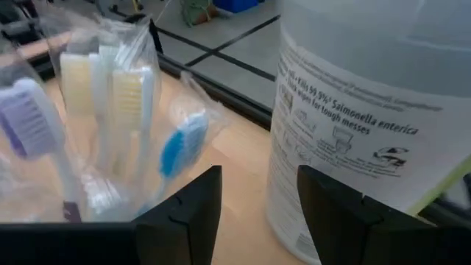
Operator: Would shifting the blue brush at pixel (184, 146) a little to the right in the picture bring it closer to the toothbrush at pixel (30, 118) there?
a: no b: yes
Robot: a
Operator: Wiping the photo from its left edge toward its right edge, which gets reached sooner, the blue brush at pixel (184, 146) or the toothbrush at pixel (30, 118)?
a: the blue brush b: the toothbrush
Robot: b
